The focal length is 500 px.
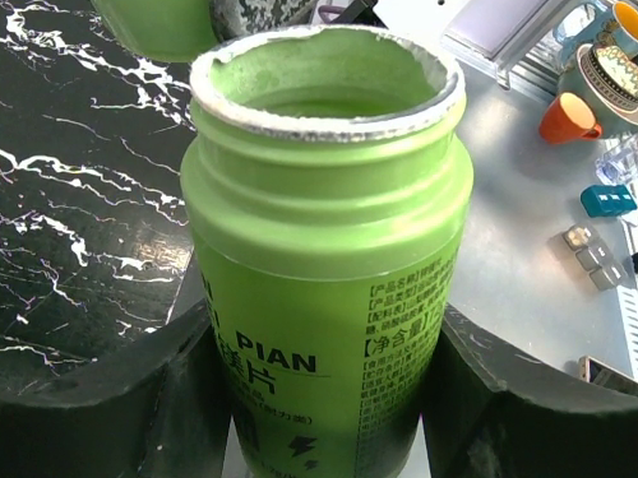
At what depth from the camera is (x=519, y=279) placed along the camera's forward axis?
550mm

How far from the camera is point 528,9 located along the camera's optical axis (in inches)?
26.97

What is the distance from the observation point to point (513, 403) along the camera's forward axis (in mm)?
66

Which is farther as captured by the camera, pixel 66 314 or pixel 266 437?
pixel 66 314

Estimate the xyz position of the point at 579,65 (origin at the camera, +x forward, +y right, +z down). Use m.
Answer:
(0.690, 0.372, -0.248)

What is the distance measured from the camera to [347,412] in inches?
3.89

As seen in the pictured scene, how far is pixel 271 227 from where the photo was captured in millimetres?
72

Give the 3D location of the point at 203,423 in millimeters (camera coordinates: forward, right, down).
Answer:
(104, -24, 38)

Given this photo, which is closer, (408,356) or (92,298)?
(408,356)

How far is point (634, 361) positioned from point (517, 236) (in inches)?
7.82

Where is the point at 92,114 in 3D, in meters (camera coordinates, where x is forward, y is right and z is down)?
(0.426, -0.194, -0.107)

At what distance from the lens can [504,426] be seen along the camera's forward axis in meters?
0.069

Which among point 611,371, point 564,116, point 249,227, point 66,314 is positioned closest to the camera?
point 249,227

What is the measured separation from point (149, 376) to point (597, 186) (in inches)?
28.29

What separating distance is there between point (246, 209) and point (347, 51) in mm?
41

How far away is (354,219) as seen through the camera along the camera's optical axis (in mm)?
72

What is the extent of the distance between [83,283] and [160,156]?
0.432 ft

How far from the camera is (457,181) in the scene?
3.16 inches

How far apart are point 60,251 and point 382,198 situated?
0.354 meters

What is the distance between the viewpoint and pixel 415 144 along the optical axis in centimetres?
6.9

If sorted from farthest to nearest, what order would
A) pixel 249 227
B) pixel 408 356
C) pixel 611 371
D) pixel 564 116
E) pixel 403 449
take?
1. pixel 564 116
2. pixel 611 371
3. pixel 403 449
4. pixel 408 356
5. pixel 249 227

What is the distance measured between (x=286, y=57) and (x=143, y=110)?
397mm

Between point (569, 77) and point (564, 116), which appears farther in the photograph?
point (569, 77)
